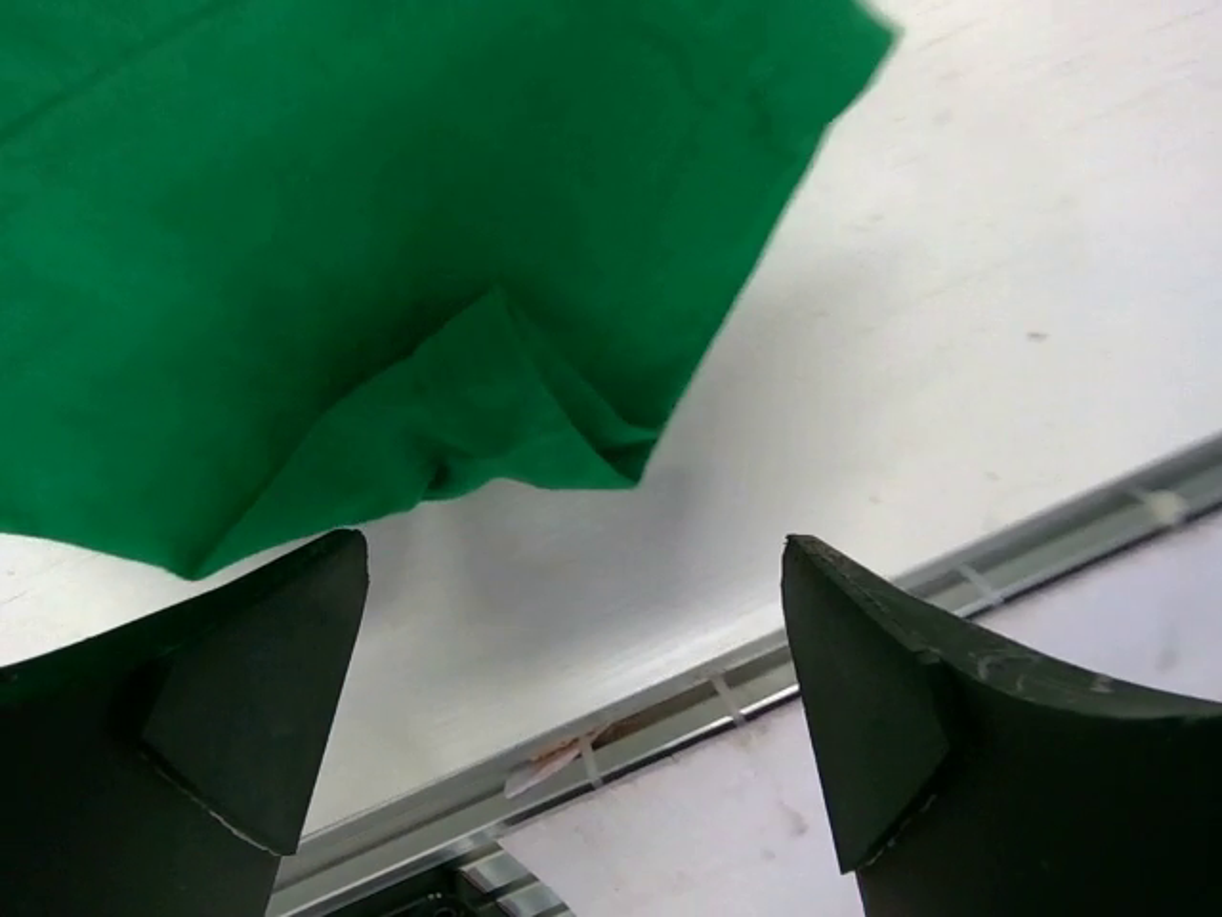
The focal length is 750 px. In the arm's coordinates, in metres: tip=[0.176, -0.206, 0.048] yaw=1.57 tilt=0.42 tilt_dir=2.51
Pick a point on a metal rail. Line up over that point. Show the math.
Metal rail: pixel (757, 682)
Where the gripper would land: (542, 474)
Offset right in the image ≈ 0.070 m
Offset up in the image ≈ -0.100 m
Image right, in the arm's axes = (cos(yaw), sin(yaw)) = (cos(1.57), sin(1.57)) = (0.001, 1.000)
Image up, in the arm's axes = (-sin(yaw), cos(yaw)) = (-1.000, 0.001)
Move = offset right × image right + offset up × image up = 0.070 × (0.001, 1.000) + (-0.100) × (-1.000, 0.001) = (0.100, 0.070) m
Goal = tip + move = (0.176, -0.206) + (0.100, 0.070) = (0.276, -0.136) m
Distance to move = √(0.100² + 0.070²) = 0.122 m
Already lined up (within 0.02 m)? 0.122 ≥ 0.02, so no
